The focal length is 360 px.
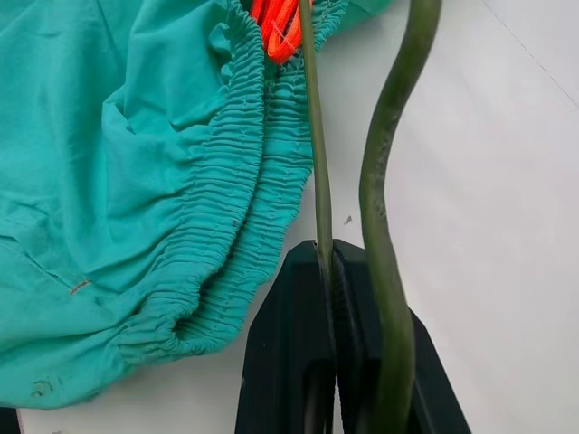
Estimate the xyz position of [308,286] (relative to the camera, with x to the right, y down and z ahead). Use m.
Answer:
(0.005, 0.014, 0.070)

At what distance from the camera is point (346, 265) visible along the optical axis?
0.235ft

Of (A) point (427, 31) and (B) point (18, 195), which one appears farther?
(B) point (18, 195)

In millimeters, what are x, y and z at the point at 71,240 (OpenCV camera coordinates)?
(-69, 8, 113)

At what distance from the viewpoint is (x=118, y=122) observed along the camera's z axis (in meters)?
0.121

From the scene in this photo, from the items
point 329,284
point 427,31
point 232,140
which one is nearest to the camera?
point 427,31

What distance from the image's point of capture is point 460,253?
18.6 cm

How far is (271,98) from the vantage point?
11.0 cm

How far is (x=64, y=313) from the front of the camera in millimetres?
103

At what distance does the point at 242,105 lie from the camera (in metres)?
0.108

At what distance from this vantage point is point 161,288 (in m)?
0.097

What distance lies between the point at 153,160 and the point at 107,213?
2.4 cm

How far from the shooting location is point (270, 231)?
10.9 centimetres

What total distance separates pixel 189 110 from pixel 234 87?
0.82 inches

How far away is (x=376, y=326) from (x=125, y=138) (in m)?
0.098

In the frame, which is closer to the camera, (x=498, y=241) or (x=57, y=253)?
(x=57, y=253)

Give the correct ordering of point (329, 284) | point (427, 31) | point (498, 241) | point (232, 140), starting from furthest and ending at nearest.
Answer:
point (498, 241) → point (232, 140) → point (329, 284) → point (427, 31)

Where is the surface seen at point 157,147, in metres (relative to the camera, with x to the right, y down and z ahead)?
(-0.042, -0.022, 0.115)

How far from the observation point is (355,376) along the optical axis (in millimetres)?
63

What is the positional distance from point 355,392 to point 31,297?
0.102 meters

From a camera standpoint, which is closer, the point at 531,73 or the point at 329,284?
the point at 329,284

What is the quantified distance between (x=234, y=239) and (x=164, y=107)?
0.182ft

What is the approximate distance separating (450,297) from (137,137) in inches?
6.19
